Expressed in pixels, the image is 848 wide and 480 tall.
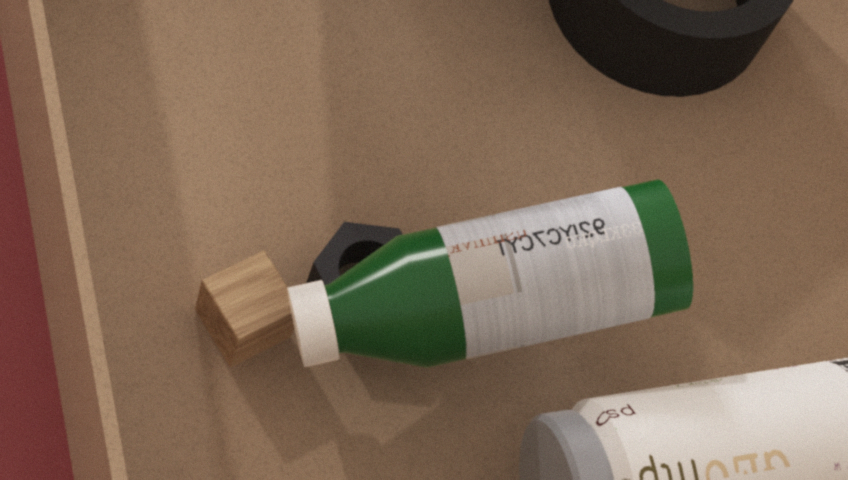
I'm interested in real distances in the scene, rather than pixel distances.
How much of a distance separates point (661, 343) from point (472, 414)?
8.8cm

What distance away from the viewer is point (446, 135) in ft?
2.571

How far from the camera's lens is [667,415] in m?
0.671

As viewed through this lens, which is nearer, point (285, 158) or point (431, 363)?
point (431, 363)

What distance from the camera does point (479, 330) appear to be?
67.6 cm

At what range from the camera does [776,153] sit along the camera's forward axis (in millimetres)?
814

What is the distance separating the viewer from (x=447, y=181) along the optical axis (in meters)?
0.774

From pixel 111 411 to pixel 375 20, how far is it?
28.0cm

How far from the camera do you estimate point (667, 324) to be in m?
0.765

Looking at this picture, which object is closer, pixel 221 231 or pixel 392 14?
pixel 221 231

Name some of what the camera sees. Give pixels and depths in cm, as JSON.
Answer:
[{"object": "cube", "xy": [245, 308], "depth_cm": 69.9}]

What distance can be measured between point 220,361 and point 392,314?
0.083 meters

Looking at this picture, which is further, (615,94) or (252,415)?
(615,94)

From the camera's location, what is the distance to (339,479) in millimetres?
706

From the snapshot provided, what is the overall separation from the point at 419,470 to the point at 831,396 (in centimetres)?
15.7

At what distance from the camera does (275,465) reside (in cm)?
70.3

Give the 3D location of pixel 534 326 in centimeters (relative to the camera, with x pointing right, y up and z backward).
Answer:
(4.0, -3.2, -68.1)

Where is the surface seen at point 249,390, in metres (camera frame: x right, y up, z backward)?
(-0.067, -0.058, -0.715)
